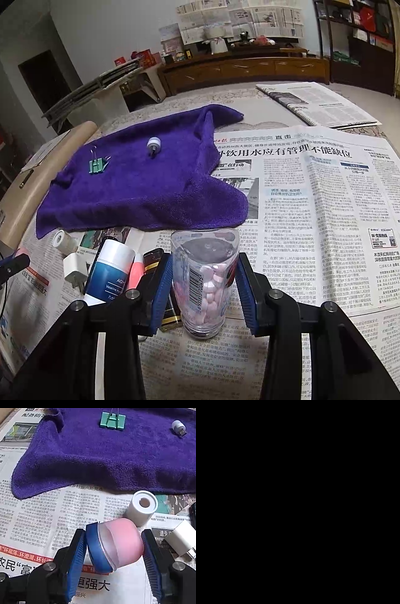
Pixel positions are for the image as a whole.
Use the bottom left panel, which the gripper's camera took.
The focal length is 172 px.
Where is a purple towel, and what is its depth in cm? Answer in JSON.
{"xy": [130, 452], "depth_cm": 25.2}
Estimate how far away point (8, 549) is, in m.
0.15
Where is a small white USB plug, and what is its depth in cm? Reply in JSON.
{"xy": [179, 427], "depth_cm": 29.5}
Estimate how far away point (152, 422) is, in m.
0.32
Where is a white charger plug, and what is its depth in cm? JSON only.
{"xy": [184, 539], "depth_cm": 15.8}
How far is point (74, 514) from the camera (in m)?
0.18
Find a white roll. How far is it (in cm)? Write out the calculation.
Position in the image: (141, 507)
Edges: (131, 500), (152, 515)
Span in pixels = √((152 − 131)² + (515 − 500)²) = 26 px
Actual span ≈ 2.6 cm
Distance from the camera = focal length × actual span ÷ span in pixels = 172 × 2.6 ÷ 26 = 17.2 cm
